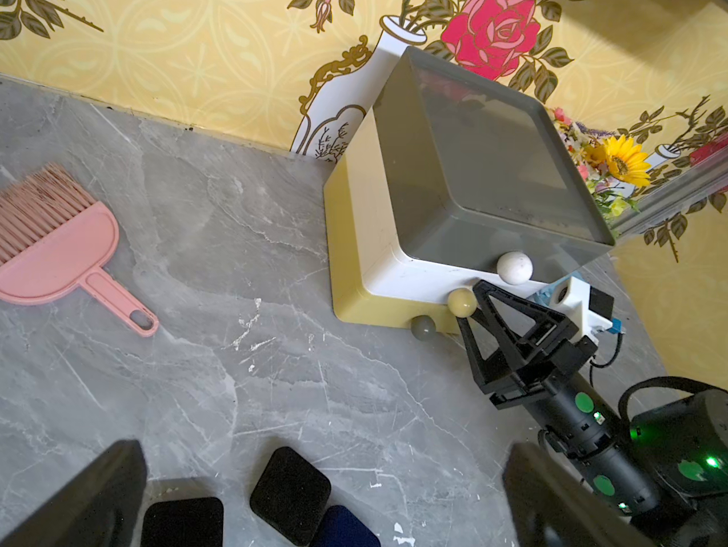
Looking at the image, does the pink brush at (x=46, y=251) sit to the right of the end effector? -> no
Looking at this photo, what's the depth of the pink brush at (x=46, y=251), in cm? -> 35.6 centimeters
